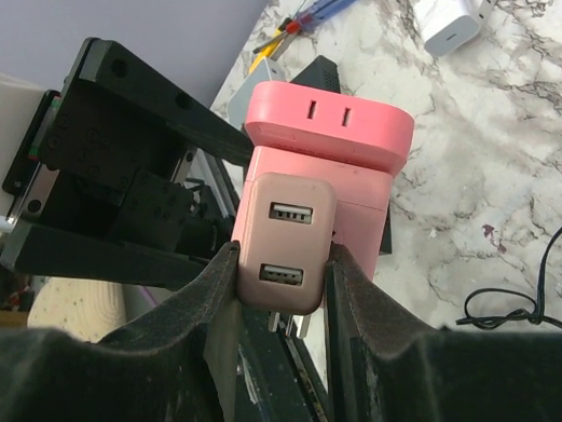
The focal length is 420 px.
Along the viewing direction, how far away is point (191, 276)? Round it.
around 0.21 meters
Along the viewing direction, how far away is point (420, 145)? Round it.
around 0.36 meters
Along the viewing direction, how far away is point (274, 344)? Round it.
around 0.47 meters
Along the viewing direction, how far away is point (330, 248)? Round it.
around 0.13 meters
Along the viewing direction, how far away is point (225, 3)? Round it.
around 0.68 meters
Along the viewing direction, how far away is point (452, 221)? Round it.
around 0.32 meters
